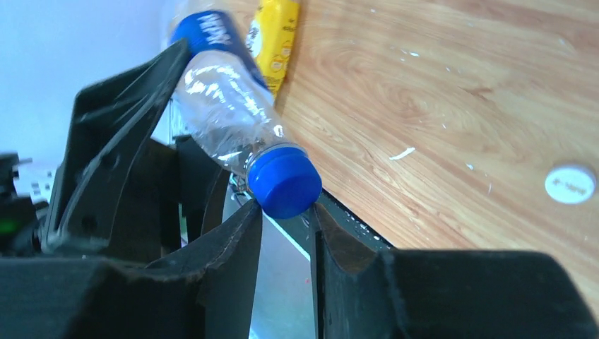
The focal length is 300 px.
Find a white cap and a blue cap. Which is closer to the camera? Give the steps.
White cap: at (571, 181), depth ≈ 23.4 cm
Blue cap: at (283, 178), depth ≈ 12.3 cm
Comparison: 12.3 < 23.4
Closer to the camera: blue cap
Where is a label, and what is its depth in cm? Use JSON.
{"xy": [206, 27], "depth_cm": 17.2}
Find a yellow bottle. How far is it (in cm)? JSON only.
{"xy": [269, 40], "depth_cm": 39.3}
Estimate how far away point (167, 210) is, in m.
0.208
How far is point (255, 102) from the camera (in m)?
0.151
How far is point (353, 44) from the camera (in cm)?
35.7
